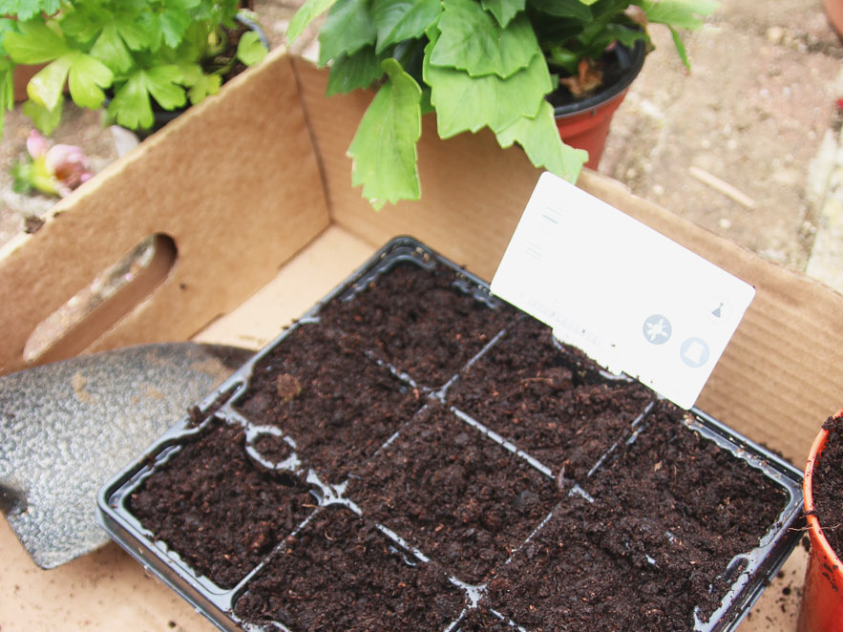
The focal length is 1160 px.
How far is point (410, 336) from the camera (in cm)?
42.1
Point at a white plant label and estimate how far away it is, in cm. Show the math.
Pixel: (620, 291)
Edges: (516, 225), (720, 351)
Apparent size = √((720 − 516)² + (351 − 225)²) = 240 px
Actual size ≈ 8.0 cm
Distance from the camera = focal length × actual size ÷ apparent size = 1160 × 8.0 ÷ 240 = 38.7 cm
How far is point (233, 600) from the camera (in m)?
0.370
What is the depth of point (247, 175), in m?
0.461
